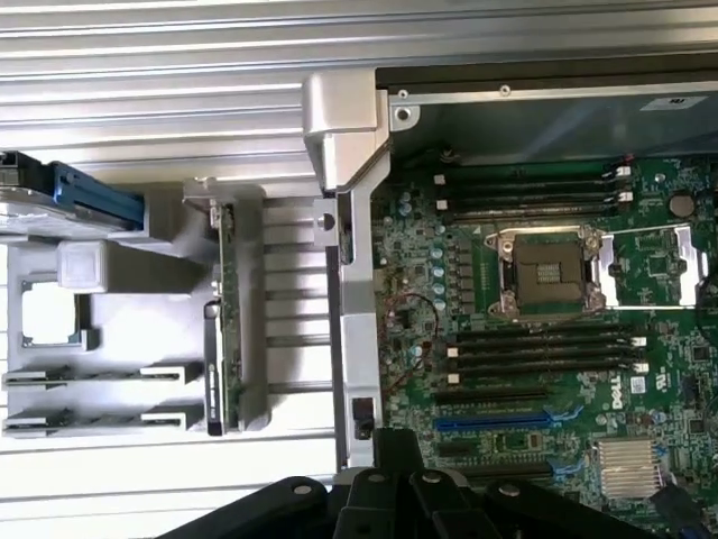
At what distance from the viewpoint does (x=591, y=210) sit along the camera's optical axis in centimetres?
36.3

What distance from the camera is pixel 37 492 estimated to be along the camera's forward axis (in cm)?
37.2

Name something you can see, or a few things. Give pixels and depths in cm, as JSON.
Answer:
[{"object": "bare processor socket", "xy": [545, 270], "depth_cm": 36.2}, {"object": "tall green expansion card", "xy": [227, 304], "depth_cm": 30.8}, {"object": "motherboard", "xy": [426, 270], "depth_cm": 36.3}, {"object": "square silver processor chip", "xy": [45, 312], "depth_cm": 35.7}, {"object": "grey holder", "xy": [251, 305], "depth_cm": 37.7}]

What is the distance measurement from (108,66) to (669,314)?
53.0cm

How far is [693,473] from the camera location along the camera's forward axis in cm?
35.5

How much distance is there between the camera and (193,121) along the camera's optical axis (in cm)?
38.9

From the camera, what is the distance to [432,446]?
1.169 ft

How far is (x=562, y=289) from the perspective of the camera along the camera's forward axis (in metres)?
0.36

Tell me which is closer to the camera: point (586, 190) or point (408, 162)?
point (408, 162)

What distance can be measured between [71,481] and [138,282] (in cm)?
22.4

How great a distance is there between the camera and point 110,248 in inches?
9.43

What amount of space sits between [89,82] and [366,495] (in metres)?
0.44

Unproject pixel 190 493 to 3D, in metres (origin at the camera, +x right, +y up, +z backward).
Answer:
(-0.142, -0.185, -0.371)

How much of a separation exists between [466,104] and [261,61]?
9.57 inches

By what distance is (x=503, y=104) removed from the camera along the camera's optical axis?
0.734 feet

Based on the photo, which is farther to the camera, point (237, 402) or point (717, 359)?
point (717, 359)

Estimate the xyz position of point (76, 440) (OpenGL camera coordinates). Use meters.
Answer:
(-0.241, -0.142, -0.375)

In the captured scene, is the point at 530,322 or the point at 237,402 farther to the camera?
the point at 530,322
